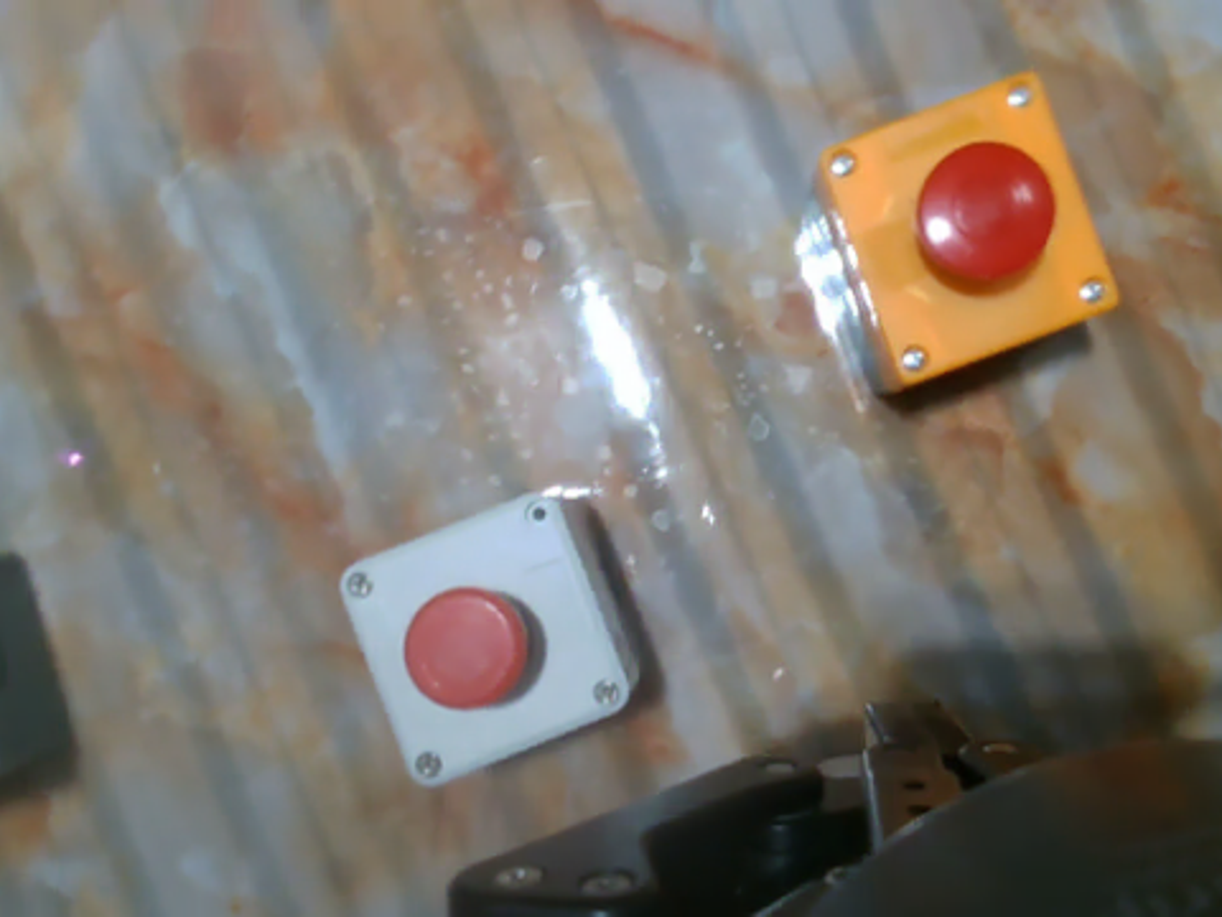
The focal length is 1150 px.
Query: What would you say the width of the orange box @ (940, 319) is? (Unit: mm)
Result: Probably around 74 millimetres.
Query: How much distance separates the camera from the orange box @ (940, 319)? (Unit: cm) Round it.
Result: I'd estimate 36 centimetres.
